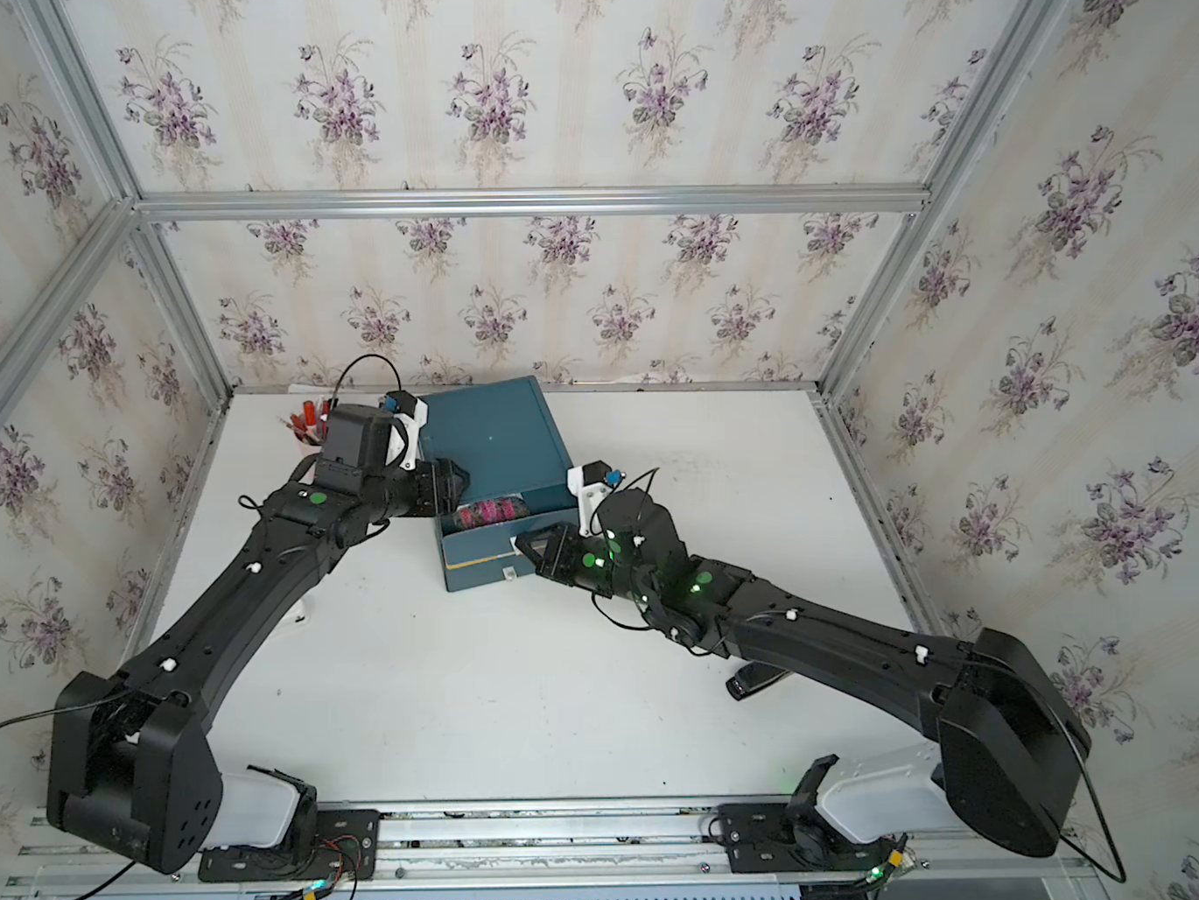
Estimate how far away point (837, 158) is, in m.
0.95
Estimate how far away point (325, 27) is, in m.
0.81
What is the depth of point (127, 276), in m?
0.98
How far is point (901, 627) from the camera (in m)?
0.93
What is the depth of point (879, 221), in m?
1.02
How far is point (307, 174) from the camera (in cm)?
94.6
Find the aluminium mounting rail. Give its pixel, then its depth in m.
(780, 843), 0.742 m
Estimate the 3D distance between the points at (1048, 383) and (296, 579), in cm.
91.6
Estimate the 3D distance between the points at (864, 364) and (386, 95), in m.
0.94
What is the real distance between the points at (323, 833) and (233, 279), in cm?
83.7
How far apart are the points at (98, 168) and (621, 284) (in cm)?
80.5
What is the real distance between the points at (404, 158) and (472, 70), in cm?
15.4
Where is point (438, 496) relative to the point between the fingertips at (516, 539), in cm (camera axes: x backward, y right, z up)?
7.6, -9.0, 5.9
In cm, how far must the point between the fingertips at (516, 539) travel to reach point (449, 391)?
24.1
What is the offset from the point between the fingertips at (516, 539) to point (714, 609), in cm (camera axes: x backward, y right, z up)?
21.5, 17.6, -3.3
